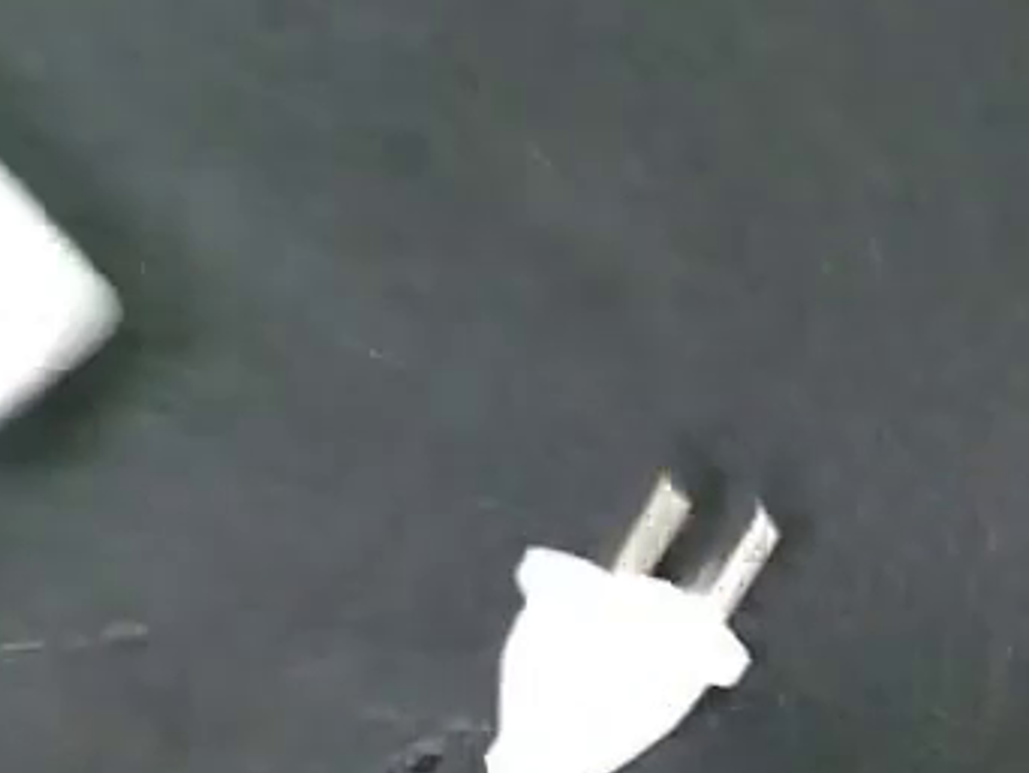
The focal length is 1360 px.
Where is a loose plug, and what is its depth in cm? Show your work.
Position in the image: (618, 657)
Edge pixels: (521, 562), (668, 733)
Size in the image = √((668 − 521)² + (733 − 562)²) = 225 px
Real size ≈ 2.7 cm
Depth = focal length × real size / size in the image = 1360 × 2.7 / 225 = 16.3 cm
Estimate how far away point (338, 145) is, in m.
0.14
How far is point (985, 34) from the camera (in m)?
0.14
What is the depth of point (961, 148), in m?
0.14
